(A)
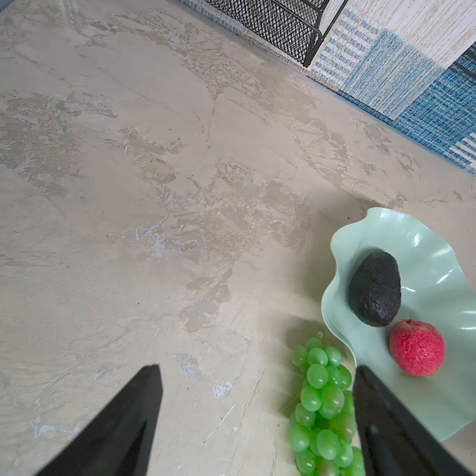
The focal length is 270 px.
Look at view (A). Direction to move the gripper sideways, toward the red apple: right.
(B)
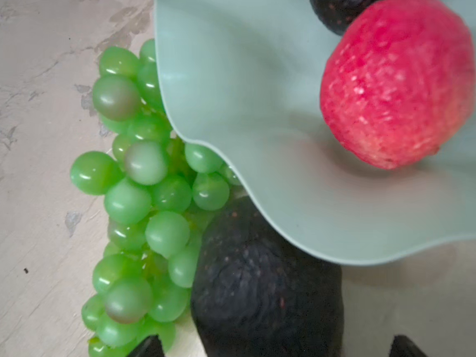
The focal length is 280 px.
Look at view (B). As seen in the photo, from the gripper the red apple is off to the right.
